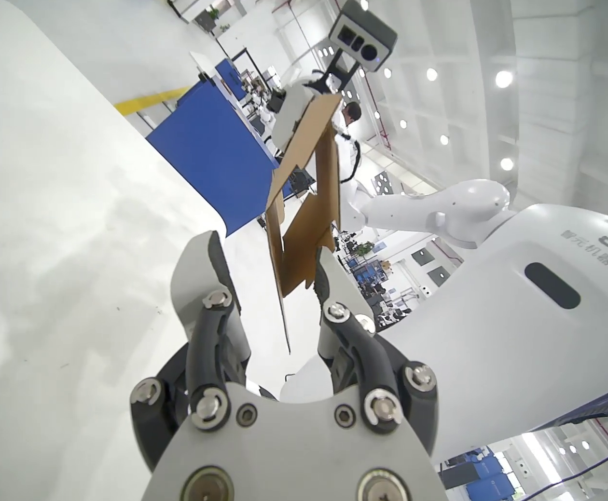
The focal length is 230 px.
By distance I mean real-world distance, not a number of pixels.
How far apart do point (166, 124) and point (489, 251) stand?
120.9 cm

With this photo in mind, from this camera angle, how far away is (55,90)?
1.059ft

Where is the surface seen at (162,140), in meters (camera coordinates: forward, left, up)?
(1.001, 0.639, 0.500)

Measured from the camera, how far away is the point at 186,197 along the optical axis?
20.39 inches

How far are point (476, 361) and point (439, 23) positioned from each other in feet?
22.217

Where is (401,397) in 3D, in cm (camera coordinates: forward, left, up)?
(6.9, -3.0, -4.5)

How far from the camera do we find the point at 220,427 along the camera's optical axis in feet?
0.178

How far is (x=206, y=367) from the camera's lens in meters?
0.066

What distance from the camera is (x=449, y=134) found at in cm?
586.9

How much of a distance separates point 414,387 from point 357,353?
0.064 ft

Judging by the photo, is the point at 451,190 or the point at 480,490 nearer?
the point at 451,190

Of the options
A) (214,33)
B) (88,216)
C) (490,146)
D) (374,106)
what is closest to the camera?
(88,216)

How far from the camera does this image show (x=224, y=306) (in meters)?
0.087

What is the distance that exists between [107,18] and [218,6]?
15.969 ft

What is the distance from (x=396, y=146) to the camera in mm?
7390

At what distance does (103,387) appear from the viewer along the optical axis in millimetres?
205

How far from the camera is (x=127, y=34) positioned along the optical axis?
7.822 feet

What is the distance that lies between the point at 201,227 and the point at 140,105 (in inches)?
88.78

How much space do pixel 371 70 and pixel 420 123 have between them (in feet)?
25.125

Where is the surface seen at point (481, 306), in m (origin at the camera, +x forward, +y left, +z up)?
(0.322, -0.251, -0.079)

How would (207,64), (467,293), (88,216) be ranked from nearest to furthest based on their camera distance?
(88,216), (467,293), (207,64)

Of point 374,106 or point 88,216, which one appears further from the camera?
point 374,106

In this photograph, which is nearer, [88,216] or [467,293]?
[88,216]
